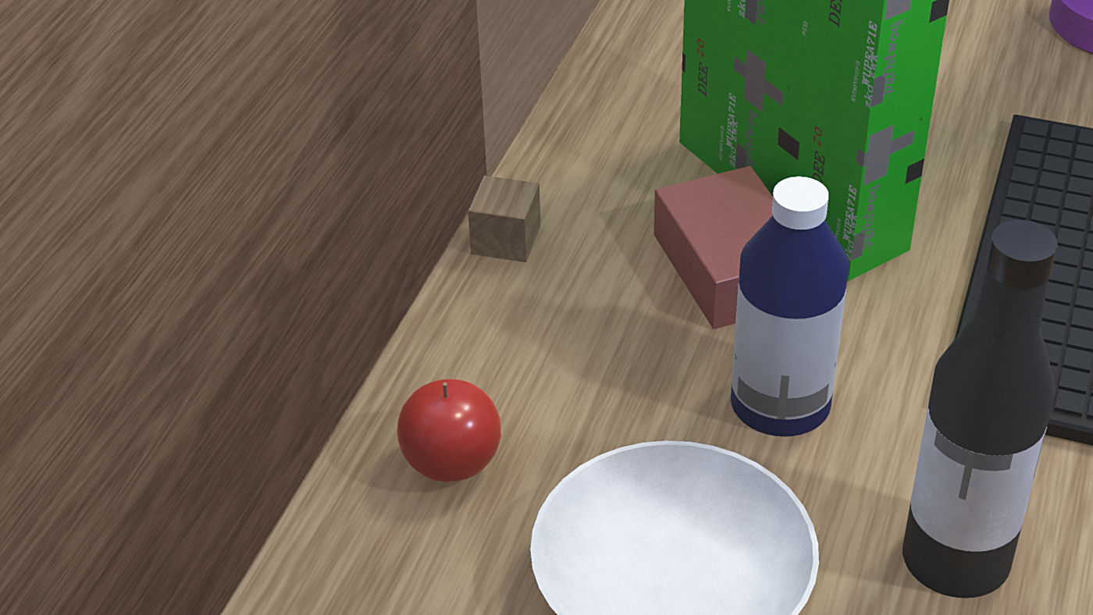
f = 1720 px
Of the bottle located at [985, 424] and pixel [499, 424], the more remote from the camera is pixel [499, 424].
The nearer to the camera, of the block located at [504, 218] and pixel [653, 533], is pixel [653, 533].
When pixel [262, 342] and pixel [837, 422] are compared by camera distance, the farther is pixel [262, 342].
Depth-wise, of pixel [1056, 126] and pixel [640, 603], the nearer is pixel [640, 603].
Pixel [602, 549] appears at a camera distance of 38 inches.
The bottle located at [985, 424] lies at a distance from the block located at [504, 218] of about 15 inches.
